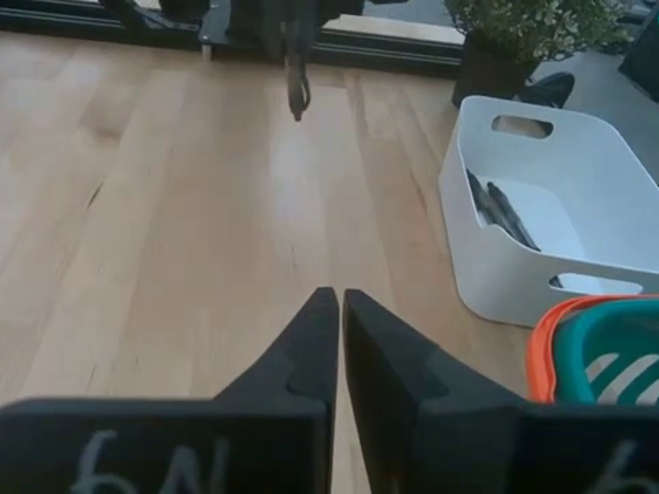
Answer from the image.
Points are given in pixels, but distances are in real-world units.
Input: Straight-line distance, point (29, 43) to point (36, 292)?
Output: Just about 0.376 m.
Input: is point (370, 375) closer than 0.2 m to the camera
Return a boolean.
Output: true
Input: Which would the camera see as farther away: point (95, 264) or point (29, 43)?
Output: Point (29, 43), I'd say.
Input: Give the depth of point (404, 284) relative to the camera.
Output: Somewhere near 0.344 m.
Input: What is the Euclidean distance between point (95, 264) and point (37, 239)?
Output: I get 0.050 m.
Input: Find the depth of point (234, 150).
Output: About 0.421 m from the camera.
